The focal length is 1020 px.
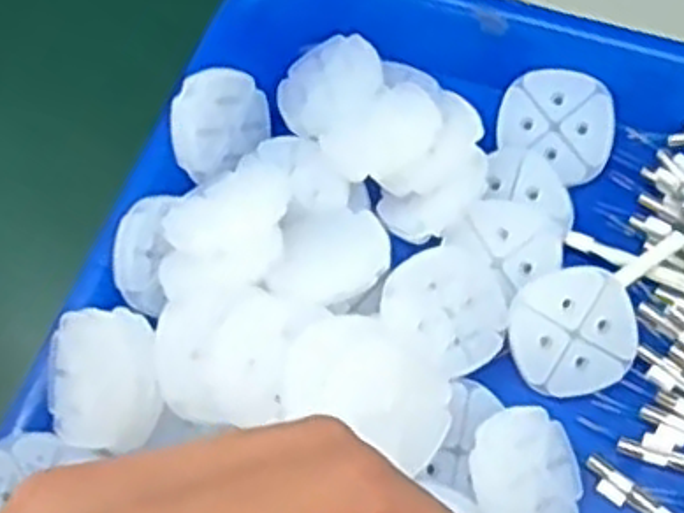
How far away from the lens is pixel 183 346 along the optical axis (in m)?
0.256

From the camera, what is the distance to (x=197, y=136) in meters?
0.309

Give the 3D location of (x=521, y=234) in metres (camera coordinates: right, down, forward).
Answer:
(0.052, -0.006, 0.291)

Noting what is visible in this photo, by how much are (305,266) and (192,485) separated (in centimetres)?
11.0

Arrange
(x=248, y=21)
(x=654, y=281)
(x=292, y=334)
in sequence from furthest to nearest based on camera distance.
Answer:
(x=248, y=21) → (x=654, y=281) → (x=292, y=334)

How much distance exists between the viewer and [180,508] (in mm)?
173

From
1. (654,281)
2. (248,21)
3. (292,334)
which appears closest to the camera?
(292,334)

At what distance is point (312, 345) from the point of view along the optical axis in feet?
0.840

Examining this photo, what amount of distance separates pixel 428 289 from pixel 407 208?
1.19 inches

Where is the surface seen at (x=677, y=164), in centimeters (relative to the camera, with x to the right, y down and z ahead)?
(10.2, -2.8, 30.4)

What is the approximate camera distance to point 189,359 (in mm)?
256

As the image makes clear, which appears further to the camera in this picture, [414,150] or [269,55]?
[269,55]

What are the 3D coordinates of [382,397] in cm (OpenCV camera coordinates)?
(1.0, 3.5, 25.6)

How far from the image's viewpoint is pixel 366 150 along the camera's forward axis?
298 mm

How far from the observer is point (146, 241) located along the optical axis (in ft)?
0.968

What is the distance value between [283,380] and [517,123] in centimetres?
11.5

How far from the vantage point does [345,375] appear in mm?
253

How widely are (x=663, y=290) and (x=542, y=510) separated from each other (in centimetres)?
7.5

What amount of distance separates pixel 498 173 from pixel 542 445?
8.4 centimetres

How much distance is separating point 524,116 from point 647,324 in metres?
0.074

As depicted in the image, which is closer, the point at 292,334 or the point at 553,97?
the point at 292,334

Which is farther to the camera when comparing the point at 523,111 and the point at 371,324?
the point at 523,111

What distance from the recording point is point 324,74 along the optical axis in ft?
1.059
